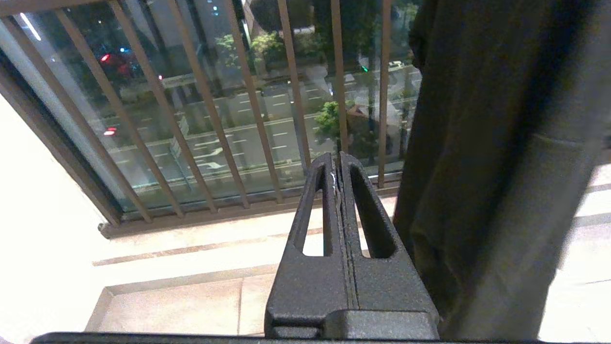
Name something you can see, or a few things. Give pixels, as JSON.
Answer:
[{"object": "black T-shirt", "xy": [486, 157]}]

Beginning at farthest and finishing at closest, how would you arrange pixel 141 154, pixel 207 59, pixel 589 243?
pixel 589 243
pixel 141 154
pixel 207 59

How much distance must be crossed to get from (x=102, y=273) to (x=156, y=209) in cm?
37.1

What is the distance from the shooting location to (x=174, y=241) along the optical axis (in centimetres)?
116.1

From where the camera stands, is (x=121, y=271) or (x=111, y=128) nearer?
(x=111, y=128)

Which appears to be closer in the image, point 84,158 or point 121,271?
point 84,158

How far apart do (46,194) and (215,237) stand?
53.1cm

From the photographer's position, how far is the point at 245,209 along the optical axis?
116.8cm

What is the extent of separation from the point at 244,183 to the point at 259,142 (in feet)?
0.630

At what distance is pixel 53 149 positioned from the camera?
0.935 metres

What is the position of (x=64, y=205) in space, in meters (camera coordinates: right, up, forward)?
(-0.792, -0.111, 1.043)

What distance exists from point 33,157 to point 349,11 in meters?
0.983

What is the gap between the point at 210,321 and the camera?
119.6 cm

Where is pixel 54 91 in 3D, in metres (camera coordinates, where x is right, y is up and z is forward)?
(-0.655, 0.209, 0.834)

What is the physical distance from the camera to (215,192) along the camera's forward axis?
1.140 meters

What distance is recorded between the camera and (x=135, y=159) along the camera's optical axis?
1019mm

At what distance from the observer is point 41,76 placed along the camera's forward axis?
84.0 cm

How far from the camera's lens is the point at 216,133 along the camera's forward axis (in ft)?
3.200
